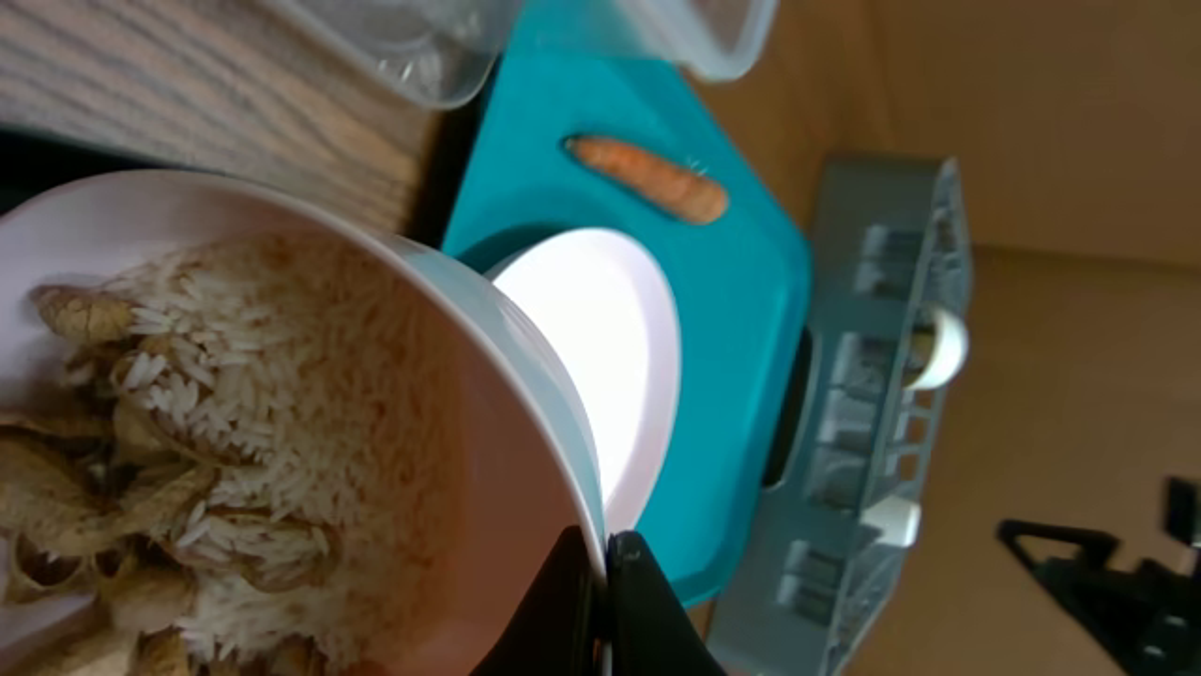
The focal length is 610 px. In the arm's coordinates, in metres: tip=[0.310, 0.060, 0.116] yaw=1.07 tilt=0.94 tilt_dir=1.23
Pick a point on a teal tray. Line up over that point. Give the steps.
Teal tray: pixel (736, 261)
Going straight down, the gripper lands at: (224, 368)
Error right in the picture ≈ 0.340 m
Error up in the picture ≈ -0.022 m (measured parallel to the ground, though from here the point appears above the landing spot)
Picture right, in the arm's axes = (cos(yaw), sin(yaw)) = (cos(1.07), sin(1.07)) = (0.480, 0.877)
Picture up, in the arm's axes = (-sin(yaw), cos(yaw)) = (-0.877, 0.480)
Move = error right · picture right + error up · picture up = 0.340 · (0.480, 0.877) + (-0.022) · (-0.877, 0.480) = (0.182, 0.288) m
Goal = tip + move = (0.310, 0.060) + (0.182, 0.288) = (0.492, 0.348) m
Distance to move = √(0.182² + 0.288²) = 0.341 m
Already lined up (within 0.02 m)? 0.341 ≥ 0.02, so no
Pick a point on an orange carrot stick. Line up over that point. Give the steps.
Orange carrot stick: pixel (689, 196)
Going straight down, the gripper lands at: (224, 368)
Error right in the picture ≈ 0.220 m
Error up in the picture ≈ 0.034 m
Picture right, in the arm's axes = (cos(yaw), sin(yaw)) = (cos(1.07), sin(1.07)) = (0.480, 0.877)
Picture up, in the arm's axes = (-sin(yaw), cos(yaw)) = (-0.877, 0.480)
Move = error right · picture right + error up · picture up = 0.220 · (0.480, 0.877) + 0.034 · (-0.877, 0.480) = (0.076, 0.209) m
Goal = tip + move = (0.310, 0.060) + (0.076, 0.209) = (0.386, 0.269) m
Distance to move = √(0.076² + 0.209²) = 0.222 m
Already lined up (within 0.02 m)? 0.222 ≥ 0.02, so no
